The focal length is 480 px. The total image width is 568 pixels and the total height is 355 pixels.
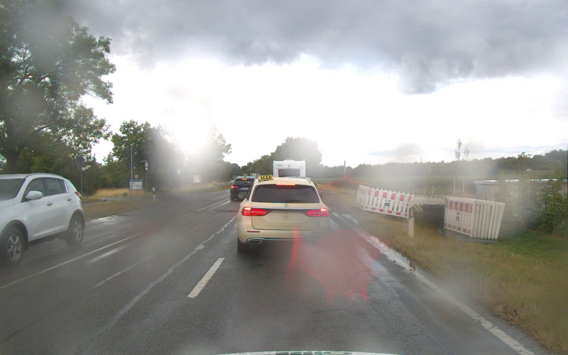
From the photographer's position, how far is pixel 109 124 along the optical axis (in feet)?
111

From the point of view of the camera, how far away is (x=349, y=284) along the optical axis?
6816 mm

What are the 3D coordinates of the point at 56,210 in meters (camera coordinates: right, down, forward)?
(-4.89, 0.71, 10.06)

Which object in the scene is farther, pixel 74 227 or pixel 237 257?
pixel 74 227

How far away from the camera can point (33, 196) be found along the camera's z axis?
355 inches

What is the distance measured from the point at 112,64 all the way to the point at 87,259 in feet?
76.7

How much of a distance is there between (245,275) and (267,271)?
61 cm

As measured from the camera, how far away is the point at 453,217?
15057 mm

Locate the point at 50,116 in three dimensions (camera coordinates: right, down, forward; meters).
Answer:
(-15.72, -3.65, 31.58)

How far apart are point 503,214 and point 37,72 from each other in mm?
24202

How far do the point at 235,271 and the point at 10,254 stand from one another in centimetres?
426

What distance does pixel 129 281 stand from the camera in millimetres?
6978

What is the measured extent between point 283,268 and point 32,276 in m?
3.99

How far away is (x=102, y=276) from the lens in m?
7.37

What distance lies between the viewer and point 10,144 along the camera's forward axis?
2800 centimetres

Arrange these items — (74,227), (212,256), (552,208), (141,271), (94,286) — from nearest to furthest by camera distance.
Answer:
(94,286) < (141,271) < (212,256) < (74,227) < (552,208)

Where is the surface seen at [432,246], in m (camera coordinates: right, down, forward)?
(2.92, 1.40, 9.71)

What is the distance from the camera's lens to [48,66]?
25601mm

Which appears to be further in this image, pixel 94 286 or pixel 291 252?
pixel 291 252

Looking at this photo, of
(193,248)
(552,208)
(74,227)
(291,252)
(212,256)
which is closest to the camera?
(291,252)

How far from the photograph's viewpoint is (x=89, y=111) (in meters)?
35.7

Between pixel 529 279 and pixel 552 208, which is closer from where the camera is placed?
pixel 529 279

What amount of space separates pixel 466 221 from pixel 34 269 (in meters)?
11.2
